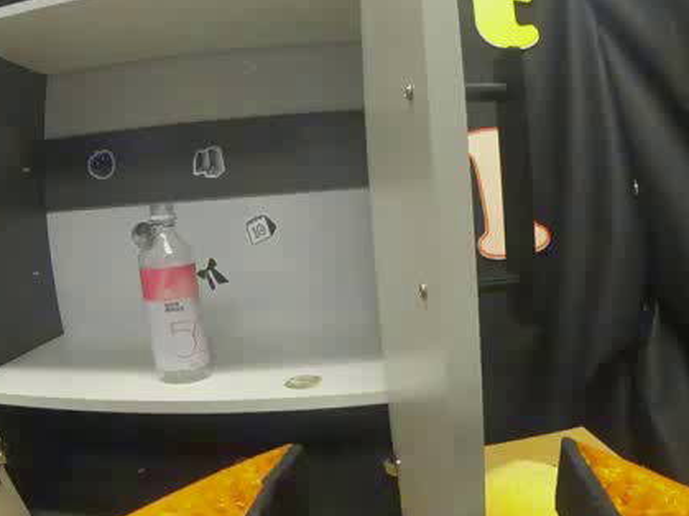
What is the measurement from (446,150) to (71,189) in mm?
589

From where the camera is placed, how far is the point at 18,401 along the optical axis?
0.426 metres

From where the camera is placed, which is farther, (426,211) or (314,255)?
(314,255)

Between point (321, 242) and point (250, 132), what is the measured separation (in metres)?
0.182

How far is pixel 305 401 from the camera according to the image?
1.414 feet

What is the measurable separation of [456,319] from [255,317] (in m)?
0.503

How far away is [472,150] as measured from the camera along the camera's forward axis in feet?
3.420

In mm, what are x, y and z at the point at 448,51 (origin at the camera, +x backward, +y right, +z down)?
(-177, 36, -87)

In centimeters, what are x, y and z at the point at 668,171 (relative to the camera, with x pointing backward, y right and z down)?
(-91.5, 66.5, -19.9)

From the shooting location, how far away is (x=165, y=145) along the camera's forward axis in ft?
2.048

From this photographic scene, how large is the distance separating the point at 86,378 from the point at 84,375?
0.016m

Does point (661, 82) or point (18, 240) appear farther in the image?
point (661, 82)

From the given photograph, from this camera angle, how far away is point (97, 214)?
0.621 meters

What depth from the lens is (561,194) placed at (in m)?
1.087

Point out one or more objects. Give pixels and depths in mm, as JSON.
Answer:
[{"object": "bottle", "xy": [173, 301], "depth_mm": 452}, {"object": "small round disc", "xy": [303, 382], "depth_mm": 467}]

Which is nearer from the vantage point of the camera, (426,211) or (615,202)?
(426,211)

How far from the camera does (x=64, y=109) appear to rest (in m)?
0.601

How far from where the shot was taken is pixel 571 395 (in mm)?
1030
